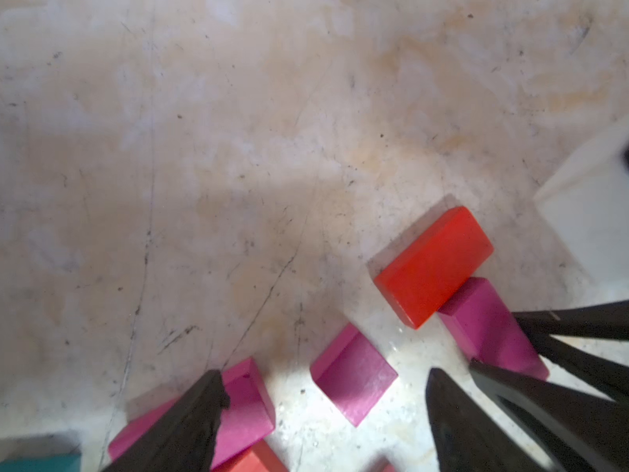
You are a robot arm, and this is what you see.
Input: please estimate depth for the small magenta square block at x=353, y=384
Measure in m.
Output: 0.123 meters
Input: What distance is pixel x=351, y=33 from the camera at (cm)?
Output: 14.7 centimeters
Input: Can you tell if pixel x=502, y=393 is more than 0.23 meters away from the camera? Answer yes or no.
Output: no
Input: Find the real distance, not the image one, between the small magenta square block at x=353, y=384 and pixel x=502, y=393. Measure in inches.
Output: 2.8 inches
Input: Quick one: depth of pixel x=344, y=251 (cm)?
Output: 14.0 centimeters
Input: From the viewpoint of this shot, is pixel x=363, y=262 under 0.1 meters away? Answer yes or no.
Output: no
